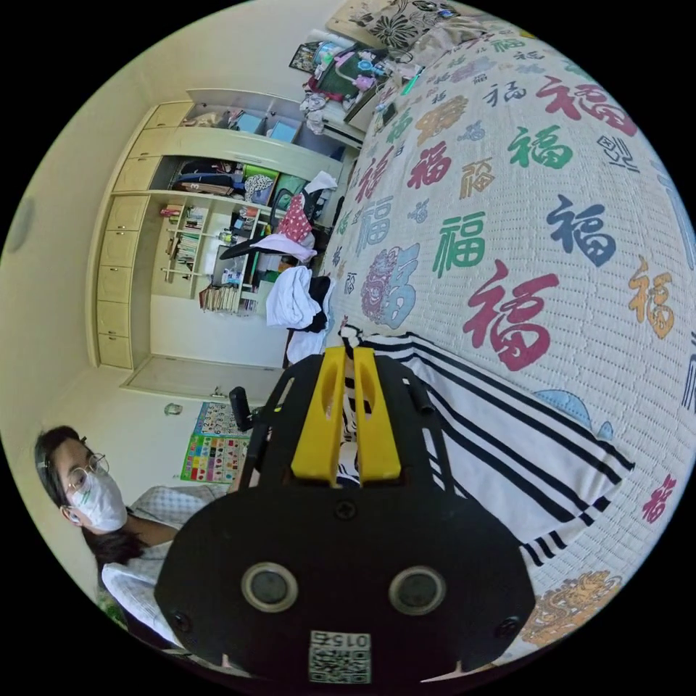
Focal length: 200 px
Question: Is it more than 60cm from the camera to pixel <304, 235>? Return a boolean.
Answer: True

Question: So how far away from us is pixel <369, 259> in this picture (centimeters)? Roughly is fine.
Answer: Approx. 47cm

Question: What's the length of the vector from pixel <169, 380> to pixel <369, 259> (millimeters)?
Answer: Approx. 2981mm

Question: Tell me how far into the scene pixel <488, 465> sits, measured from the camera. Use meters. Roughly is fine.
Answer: Approx. 0.17m

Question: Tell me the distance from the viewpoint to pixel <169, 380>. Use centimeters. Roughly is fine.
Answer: Approx. 211cm

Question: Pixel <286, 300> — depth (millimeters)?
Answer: Approx. 616mm

